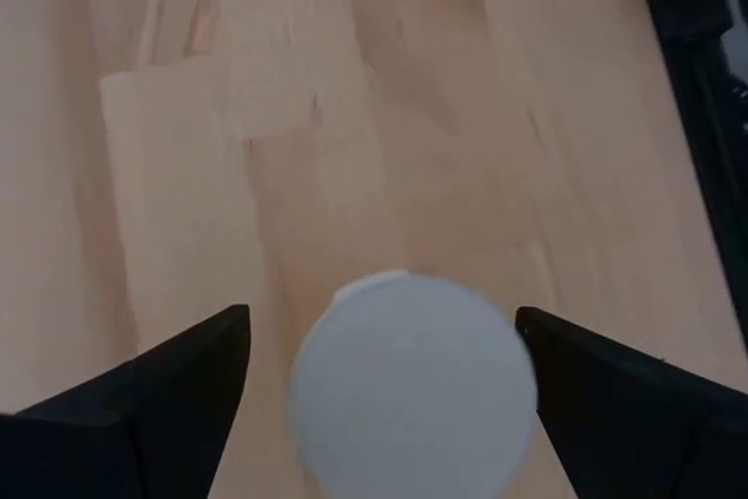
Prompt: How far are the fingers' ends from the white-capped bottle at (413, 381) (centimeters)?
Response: 2.8 cm

